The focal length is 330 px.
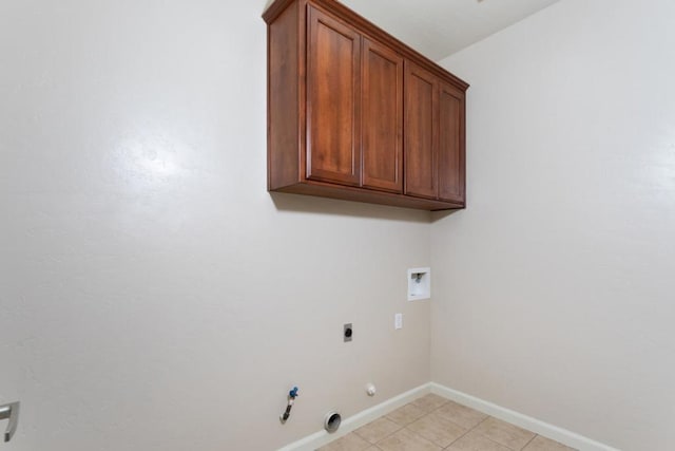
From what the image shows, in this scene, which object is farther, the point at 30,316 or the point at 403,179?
the point at 403,179

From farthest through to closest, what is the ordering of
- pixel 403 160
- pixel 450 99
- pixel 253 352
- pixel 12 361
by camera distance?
1. pixel 450 99
2. pixel 403 160
3. pixel 253 352
4. pixel 12 361

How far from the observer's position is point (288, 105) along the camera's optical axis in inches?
67.1

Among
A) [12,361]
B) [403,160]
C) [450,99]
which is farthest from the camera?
[450,99]

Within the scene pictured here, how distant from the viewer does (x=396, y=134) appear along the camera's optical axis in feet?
6.78

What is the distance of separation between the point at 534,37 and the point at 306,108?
69.2 inches

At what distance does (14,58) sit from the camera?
1222 mm

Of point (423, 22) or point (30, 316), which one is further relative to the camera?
point (423, 22)

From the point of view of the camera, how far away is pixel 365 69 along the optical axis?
74.9 inches

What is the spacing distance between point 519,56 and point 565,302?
1704mm

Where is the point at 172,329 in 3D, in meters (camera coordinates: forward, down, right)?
(1.54, 0.48, -0.77)

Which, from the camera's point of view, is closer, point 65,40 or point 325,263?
point 65,40

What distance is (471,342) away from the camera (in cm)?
254

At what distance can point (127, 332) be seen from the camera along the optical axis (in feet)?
4.68

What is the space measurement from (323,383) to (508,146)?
2.07 meters

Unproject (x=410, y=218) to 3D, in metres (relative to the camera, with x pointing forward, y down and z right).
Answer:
(2.69, -0.06, 0.60)

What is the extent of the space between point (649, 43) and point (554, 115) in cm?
54

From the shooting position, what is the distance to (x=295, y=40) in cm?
166

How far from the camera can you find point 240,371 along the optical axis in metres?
1.74

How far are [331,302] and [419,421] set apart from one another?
3.52ft

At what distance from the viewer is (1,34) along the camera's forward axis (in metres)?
1.20

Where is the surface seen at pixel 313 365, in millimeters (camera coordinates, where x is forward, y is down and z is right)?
(2033, 864, -146)

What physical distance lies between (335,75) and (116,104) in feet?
3.41
